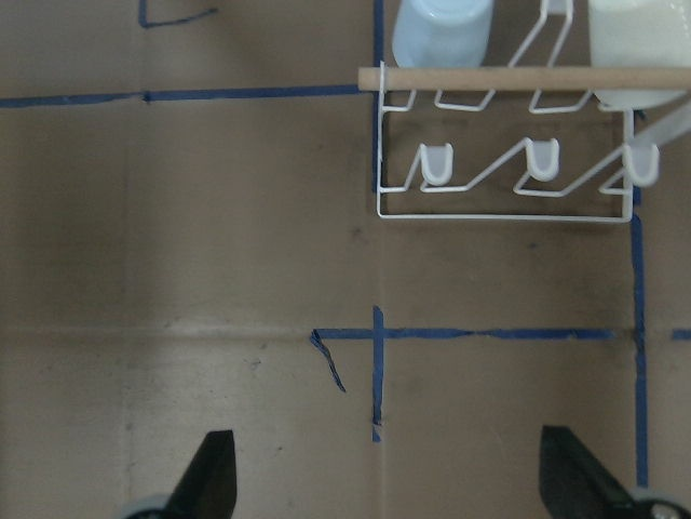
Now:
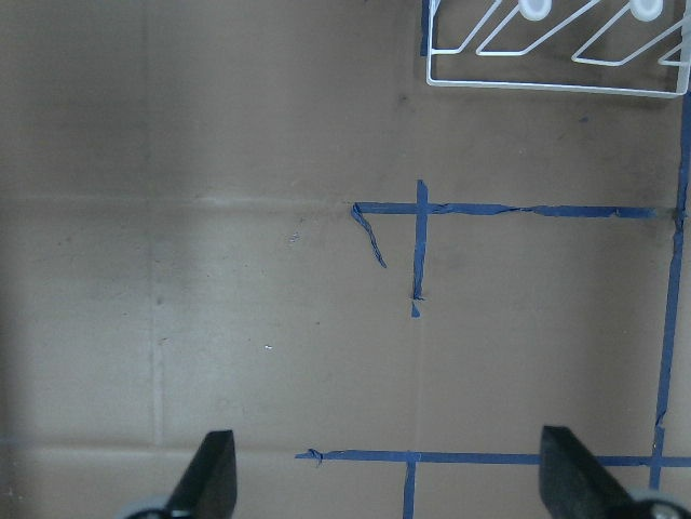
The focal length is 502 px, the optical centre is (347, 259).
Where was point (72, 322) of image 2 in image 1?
[48, 448]
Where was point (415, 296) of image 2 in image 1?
[375, 421]
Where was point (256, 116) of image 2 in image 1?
[222, 250]
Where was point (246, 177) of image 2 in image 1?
[212, 307]
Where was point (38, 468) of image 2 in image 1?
out of view
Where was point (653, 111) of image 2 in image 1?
[600, 236]
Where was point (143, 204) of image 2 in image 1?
[117, 334]
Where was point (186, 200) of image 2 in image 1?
[156, 329]
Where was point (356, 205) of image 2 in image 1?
[315, 332]
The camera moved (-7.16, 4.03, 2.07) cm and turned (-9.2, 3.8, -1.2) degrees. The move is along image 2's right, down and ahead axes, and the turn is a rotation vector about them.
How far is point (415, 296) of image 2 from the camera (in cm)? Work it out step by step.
Same point in image 1: (375, 421)
Lens distortion: small
Without the rotation = (375, 421) rotated by (9.2, -3.8, 1.2) degrees = (339, 336)
Parallax in x = 339 − 415 = -76 px
Pixels from centre = 339 − 347 = -8 px
Depth = (focal length × move right − pixels from centre × move ahead) ÷ parallax = (502 × (-7.16) − (-8) × 2.07) ÷ (-76) = (-3594.32 − (-16.56)) ÷ (-76) = -3577.76 ÷ (-76) = 47.1 cm
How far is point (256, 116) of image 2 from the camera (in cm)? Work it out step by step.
Same point in image 1: (222, 250)
Lens distortion: small
Without the rotation = (222, 250) rotated by (9.2, -3.8, 1.2) degrees = (185, 164)
Parallax in x = 185 − 256 = -71 px
Pixels from centre = 185 − 347 = -162 px
Depth = (focal length × move right − pixels from centre × move ahead) ÷ parallax = (502 × (-7.16) − (-162) × 2.07) ÷ (-71) = (-3594.32 − (-335.34)) ÷ (-71) = -3258.98 ÷ (-71) = 45.9 cm
